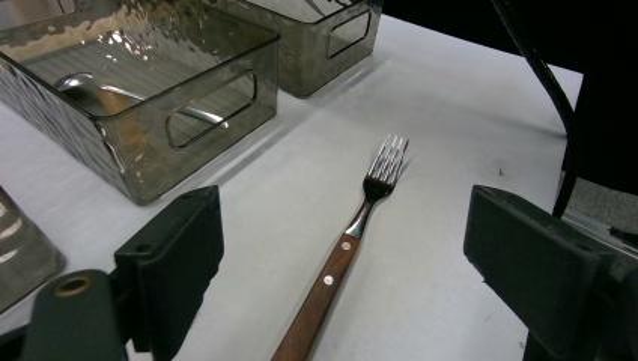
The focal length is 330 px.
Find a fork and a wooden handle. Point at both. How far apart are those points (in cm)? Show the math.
Fork: at (346, 251), depth ≈ 20.7 cm
Wooden handle: at (298, 342), depth ≈ 16.8 cm
Difference in the image plane ≈ 4.7 cm
Depth difference = 20.7 - 16.8 = 3.9 cm
Distance = √(difference in the image plane² + depth difference²) = √(4.7² + 3.9²) = 6.1 cm
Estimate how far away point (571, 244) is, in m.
0.065
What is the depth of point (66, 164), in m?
0.248
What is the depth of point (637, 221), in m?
1.090
